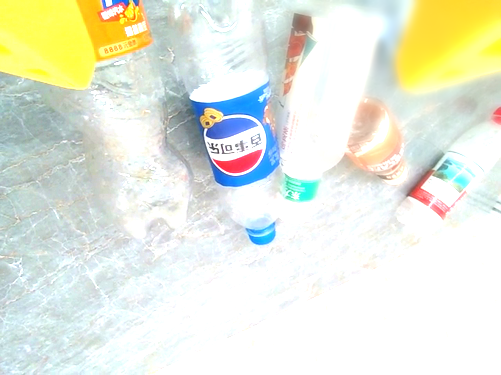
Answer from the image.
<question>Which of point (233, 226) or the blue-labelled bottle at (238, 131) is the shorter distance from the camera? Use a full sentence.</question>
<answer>When point (233, 226) and the blue-labelled bottle at (238, 131) are compared by distance to the camera, the closer is the blue-labelled bottle at (238, 131).</answer>
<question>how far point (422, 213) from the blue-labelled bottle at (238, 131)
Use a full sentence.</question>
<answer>A straight line from point (422, 213) to the blue-labelled bottle at (238, 131) would be 366 mm long.</answer>
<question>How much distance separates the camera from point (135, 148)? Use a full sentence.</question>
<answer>Point (135, 148) sits 224 mm from the camera.</answer>
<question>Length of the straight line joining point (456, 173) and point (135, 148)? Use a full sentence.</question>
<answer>The real-world distance between point (456, 173) and point (135, 148) is approximately 450 mm.</answer>
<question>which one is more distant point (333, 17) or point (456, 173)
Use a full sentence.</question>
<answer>Between point (333, 17) and point (456, 173), the more distant from the lens is point (456, 173).</answer>
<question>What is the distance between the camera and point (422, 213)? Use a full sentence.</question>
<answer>The depth of point (422, 213) is 460 mm.</answer>
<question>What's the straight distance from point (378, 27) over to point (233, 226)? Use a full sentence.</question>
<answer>In the real scene, point (378, 27) and point (233, 226) are separated by 234 mm, point to point.</answer>
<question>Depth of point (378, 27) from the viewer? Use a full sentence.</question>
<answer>The z-distance from the camera to point (378, 27) is 230 mm.</answer>
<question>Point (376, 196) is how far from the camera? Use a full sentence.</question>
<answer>Seen from the camera, point (376, 196) lies at a depth of 458 mm.</answer>
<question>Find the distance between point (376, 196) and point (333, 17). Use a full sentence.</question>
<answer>Measured point to point, point (376, 196) and point (333, 17) are 310 mm apart.</answer>
